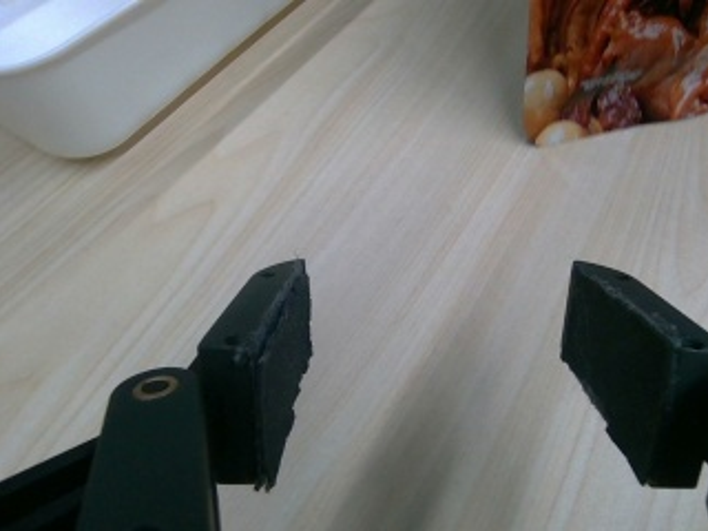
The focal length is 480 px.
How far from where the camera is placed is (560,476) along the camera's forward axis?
133 millimetres

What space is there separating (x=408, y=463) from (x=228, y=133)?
148 mm

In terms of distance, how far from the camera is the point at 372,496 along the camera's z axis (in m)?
0.135

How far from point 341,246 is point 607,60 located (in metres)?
0.126

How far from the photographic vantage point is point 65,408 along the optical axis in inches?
6.08

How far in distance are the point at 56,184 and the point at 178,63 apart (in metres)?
0.068

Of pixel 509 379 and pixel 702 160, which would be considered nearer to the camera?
pixel 509 379

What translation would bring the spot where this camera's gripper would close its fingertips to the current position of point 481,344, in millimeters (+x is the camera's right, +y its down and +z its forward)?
(22, 18, 42)

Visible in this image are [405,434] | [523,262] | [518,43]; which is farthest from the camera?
[518,43]

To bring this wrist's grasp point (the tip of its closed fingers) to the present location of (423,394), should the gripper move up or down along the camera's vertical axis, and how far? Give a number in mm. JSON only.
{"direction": "down", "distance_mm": 33}

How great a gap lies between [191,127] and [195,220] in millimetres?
49

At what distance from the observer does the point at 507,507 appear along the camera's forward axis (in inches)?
5.12

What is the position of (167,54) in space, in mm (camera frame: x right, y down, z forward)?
(-71, -81, 190)

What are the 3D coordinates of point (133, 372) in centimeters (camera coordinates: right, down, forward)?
(-6.9, 3.4, 15.9)

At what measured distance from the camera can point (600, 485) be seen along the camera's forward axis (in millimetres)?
130

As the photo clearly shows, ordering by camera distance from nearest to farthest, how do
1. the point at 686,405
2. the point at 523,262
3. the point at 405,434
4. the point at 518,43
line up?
1. the point at 686,405
2. the point at 405,434
3. the point at 523,262
4. the point at 518,43

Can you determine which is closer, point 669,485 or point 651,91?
point 669,485

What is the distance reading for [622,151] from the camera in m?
0.189

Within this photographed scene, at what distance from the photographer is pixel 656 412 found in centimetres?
6.9

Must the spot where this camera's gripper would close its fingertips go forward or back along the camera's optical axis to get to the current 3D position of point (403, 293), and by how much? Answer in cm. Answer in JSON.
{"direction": "forward", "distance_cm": 5.3}

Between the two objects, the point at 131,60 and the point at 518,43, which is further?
the point at 518,43

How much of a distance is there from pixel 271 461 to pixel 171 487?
27mm

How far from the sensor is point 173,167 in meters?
0.200

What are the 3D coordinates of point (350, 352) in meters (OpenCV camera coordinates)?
(-0.001, 0.028, 0.156)

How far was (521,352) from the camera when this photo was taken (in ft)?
0.497

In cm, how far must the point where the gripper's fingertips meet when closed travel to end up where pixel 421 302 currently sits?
5.1
